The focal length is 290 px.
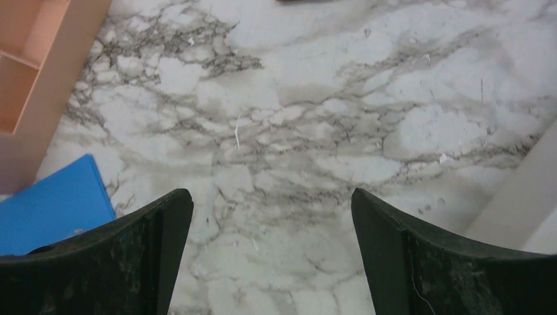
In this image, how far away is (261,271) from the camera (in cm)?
28.3

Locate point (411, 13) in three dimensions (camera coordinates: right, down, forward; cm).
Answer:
(11.9, -13.2, 25.4)

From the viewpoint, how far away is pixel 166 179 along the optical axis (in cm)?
31.4

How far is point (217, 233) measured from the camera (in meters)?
0.30

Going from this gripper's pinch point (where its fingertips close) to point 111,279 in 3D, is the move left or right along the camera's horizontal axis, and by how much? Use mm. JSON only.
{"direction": "left", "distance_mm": 43}

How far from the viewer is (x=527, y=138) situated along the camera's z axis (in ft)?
0.75

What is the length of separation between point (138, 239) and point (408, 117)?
23.5 cm

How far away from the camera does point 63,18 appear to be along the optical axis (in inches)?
11.98

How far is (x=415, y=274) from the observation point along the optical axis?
7.9cm

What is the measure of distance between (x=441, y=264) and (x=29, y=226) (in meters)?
0.45

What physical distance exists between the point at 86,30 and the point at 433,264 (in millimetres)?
413

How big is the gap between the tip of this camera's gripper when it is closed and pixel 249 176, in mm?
142

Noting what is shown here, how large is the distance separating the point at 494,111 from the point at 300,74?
0.561ft

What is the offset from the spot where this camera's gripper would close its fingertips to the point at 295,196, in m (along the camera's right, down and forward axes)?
(0.021, 0.017, 0.128)

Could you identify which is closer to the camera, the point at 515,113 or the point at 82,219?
the point at 515,113

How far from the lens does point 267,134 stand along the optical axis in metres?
0.29

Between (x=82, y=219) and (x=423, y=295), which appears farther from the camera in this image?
(x=82, y=219)

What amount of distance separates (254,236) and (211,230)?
0.156 ft

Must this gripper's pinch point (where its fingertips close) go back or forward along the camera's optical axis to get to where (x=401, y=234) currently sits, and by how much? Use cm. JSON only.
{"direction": "back", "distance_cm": 6.2}

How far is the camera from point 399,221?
9.8 cm

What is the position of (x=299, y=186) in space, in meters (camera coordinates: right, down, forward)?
(0.019, 0.026, 0.276)

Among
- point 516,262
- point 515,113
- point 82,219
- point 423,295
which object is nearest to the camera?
point 516,262

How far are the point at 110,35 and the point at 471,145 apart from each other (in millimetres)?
405

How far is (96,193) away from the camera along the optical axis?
334 mm

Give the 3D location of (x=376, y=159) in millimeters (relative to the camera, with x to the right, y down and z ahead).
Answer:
(87, 1, 259)

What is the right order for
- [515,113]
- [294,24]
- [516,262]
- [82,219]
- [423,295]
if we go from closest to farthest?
[516,262] < [423,295] < [515,113] < [294,24] < [82,219]
